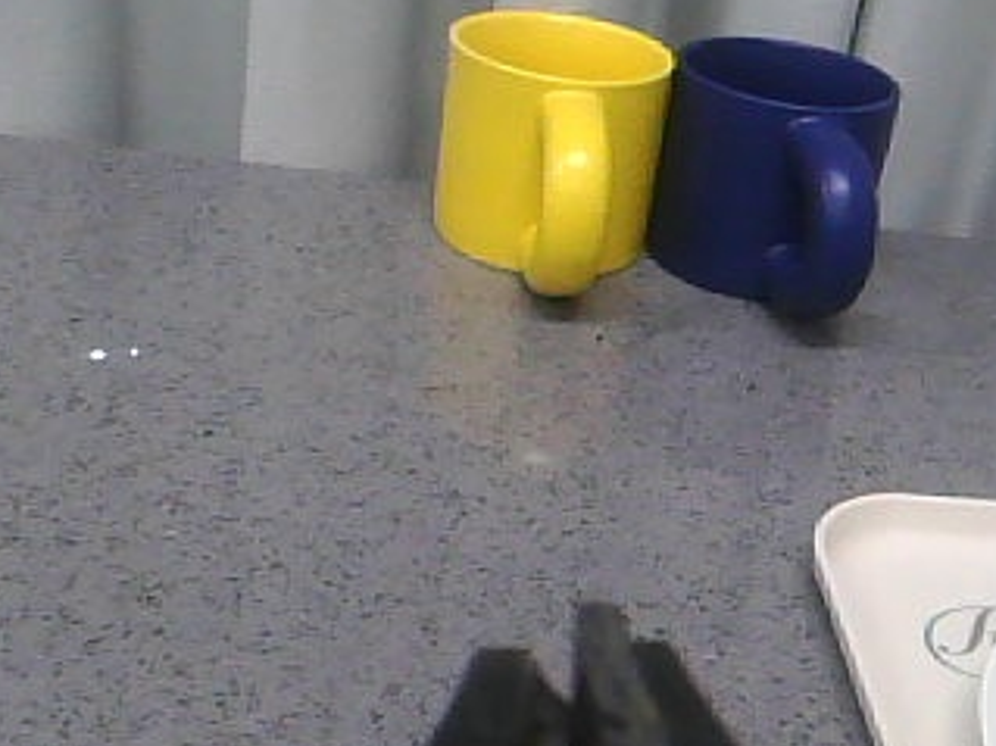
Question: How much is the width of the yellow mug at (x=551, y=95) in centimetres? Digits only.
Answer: 8

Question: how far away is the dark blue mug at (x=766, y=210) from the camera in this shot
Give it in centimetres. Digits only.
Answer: 58

